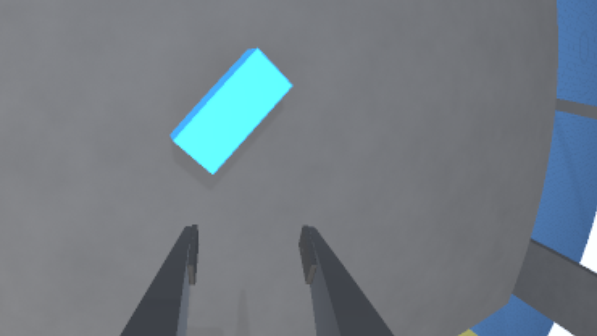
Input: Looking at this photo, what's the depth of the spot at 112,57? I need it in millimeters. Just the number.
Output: 200
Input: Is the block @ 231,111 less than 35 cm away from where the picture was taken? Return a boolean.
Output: true
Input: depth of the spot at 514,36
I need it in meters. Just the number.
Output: 0.386
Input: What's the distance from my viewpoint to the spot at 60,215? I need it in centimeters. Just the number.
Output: 21.0
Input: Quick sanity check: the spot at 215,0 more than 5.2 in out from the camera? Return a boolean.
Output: true
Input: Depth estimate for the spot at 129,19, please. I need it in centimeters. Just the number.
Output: 19.9
